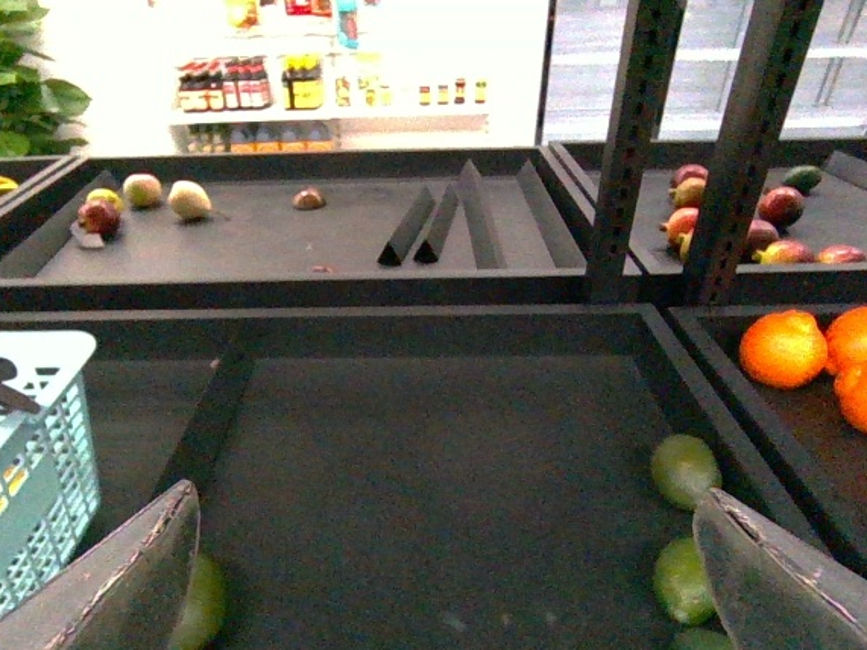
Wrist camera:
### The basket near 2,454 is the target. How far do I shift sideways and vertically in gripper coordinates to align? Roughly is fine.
left: 0.30 metres and down: 0.20 metres

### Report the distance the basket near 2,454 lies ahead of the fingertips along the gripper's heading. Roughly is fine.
0.27 metres

